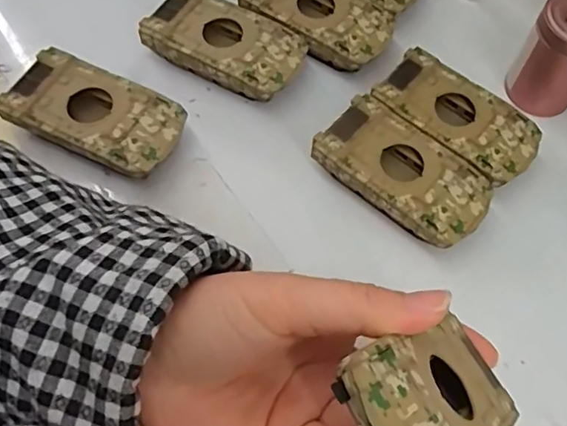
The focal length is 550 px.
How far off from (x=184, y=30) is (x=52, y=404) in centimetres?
23.4

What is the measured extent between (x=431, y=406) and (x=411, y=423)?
13 millimetres

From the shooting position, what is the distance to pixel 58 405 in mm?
185

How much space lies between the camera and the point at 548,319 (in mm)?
285

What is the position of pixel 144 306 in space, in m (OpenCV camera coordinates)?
(-0.044, 0.030, 0.180)

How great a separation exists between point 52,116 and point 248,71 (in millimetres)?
112

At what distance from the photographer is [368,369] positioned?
15.8cm

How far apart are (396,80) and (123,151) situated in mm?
162

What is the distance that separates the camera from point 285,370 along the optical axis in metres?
0.226

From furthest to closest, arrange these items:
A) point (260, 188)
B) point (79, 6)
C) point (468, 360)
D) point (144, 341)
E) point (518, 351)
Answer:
point (79, 6), point (260, 188), point (518, 351), point (468, 360), point (144, 341)

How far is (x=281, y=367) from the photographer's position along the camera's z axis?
8.89 inches

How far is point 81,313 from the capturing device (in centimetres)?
18.4

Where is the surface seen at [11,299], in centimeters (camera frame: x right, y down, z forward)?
(-9.0, 2.9, 18.9)

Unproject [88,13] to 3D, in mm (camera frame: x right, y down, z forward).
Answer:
(-186, -192, 540)

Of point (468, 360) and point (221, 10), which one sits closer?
point (468, 360)

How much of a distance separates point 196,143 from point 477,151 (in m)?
0.164

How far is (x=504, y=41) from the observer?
38.6cm

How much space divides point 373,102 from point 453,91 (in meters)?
0.052

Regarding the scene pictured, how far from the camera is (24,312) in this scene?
188mm

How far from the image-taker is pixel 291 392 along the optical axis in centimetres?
22.3

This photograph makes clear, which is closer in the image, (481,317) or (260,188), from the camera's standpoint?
(481,317)

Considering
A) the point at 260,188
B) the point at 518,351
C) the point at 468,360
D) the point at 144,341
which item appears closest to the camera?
the point at 144,341
